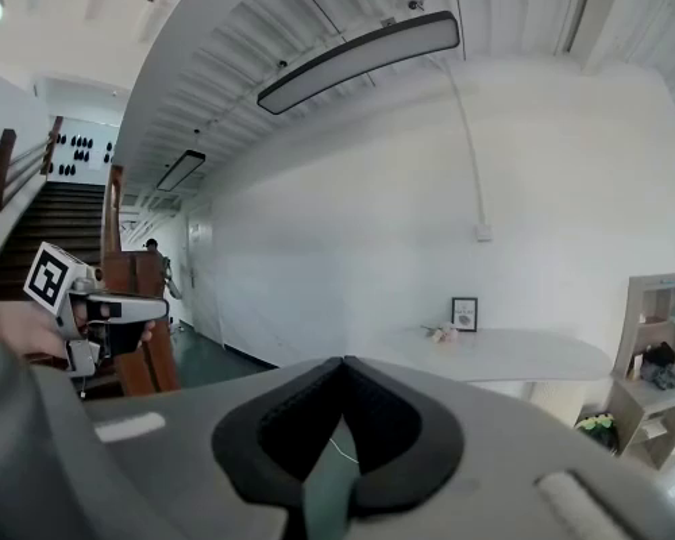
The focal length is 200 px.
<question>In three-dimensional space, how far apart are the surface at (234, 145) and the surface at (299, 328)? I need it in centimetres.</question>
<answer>215.7 centimetres</answer>
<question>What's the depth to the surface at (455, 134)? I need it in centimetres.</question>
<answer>100.6 centimetres</answer>
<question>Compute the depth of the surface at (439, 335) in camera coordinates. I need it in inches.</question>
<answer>39.8 inches</answer>
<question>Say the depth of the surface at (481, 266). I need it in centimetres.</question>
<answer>104.6 centimetres</answer>
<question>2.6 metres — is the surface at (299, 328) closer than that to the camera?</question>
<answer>yes</answer>
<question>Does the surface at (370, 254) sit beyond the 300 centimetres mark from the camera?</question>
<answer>no</answer>
